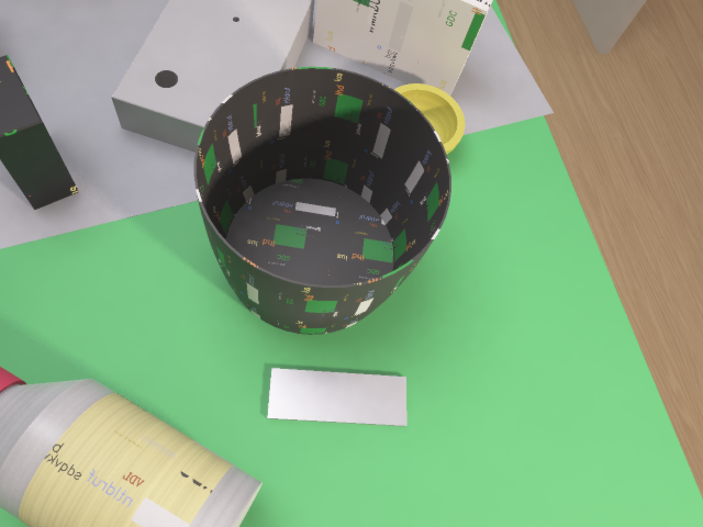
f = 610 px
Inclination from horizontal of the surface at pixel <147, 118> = 90 degrees
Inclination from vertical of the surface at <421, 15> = 0 degrees
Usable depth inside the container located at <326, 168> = 9 cm
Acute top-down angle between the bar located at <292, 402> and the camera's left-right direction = 2 degrees
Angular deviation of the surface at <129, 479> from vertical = 82 degrees
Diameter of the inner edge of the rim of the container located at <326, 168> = 12 cm
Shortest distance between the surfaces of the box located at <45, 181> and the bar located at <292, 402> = 15 cm
